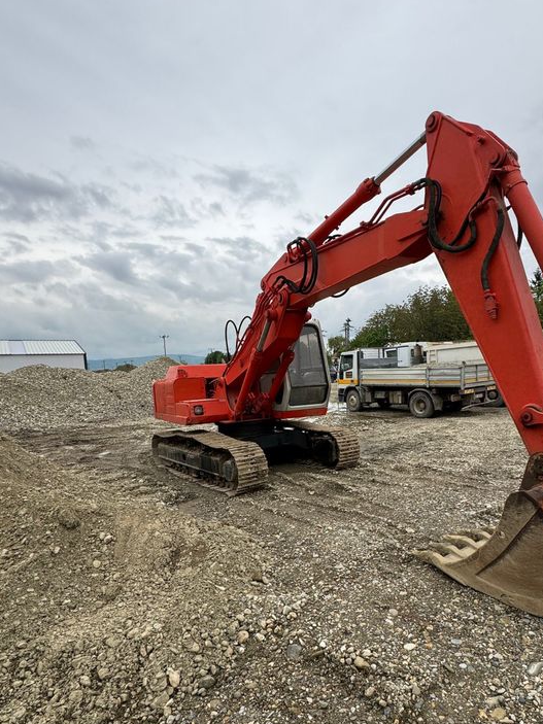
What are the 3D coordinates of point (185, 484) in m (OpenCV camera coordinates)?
(-1.41, 2.08, 7.50)

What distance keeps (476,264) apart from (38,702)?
4.36 m

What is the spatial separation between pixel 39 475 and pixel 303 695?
6637 millimetres

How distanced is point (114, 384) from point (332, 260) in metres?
19.6

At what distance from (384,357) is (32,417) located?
14.3m

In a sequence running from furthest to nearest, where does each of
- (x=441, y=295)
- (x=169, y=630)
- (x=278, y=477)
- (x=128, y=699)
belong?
(x=441, y=295) → (x=278, y=477) → (x=169, y=630) → (x=128, y=699)

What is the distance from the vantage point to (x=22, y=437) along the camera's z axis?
14799 millimetres

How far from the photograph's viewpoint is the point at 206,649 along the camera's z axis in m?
2.89

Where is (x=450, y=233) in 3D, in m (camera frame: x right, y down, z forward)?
(1.60, -1.11, 4.10)

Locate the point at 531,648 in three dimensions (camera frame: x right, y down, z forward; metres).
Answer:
(1.69, 1.86, 2.63)

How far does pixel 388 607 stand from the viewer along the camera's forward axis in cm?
323

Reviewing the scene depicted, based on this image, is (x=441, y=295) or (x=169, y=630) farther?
(x=441, y=295)

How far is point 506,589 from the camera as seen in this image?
3.09 m

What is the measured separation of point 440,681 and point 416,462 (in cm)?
598

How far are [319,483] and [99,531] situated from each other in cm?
347

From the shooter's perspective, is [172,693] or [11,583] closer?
[172,693]

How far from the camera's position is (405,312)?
165ft

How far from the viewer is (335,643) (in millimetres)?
2859

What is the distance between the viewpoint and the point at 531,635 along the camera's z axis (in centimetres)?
274

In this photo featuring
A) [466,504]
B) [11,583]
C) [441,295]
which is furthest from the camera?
[441,295]

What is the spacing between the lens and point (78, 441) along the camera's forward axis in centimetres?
1340

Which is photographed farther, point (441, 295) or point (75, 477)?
point (441, 295)

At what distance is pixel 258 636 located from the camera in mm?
3005
